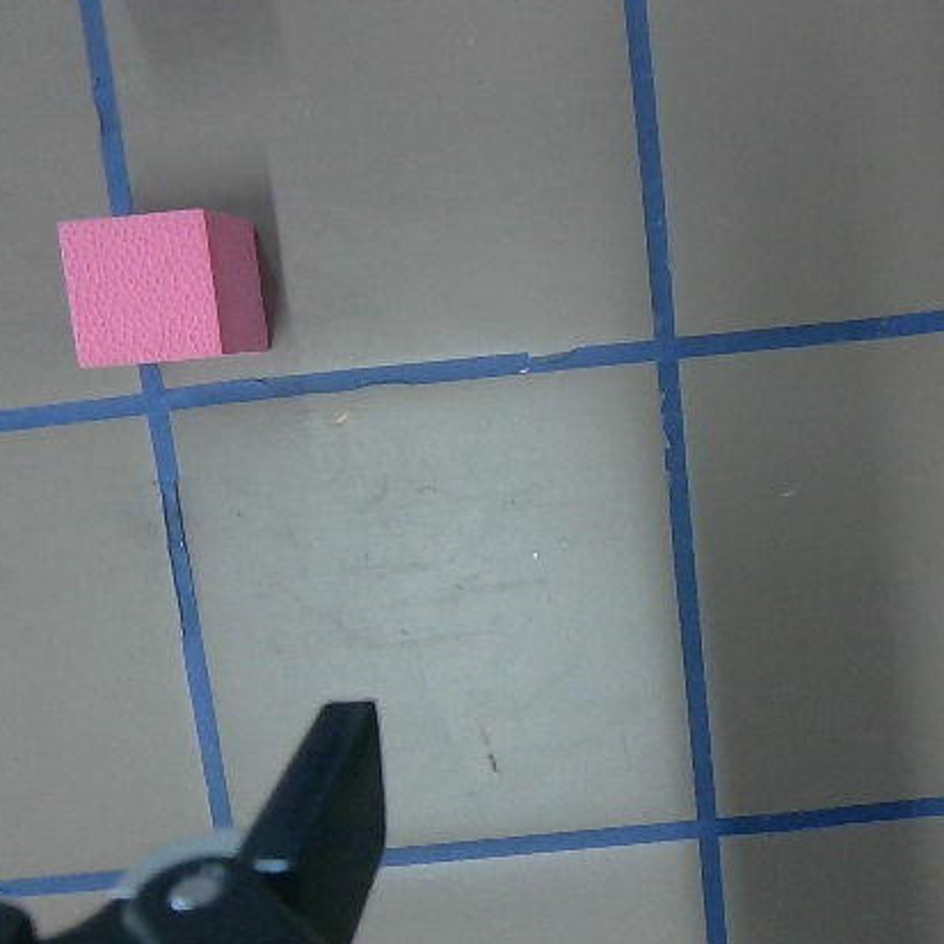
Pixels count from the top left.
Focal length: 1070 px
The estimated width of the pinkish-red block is 8cm.
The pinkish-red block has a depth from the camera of 43cm.
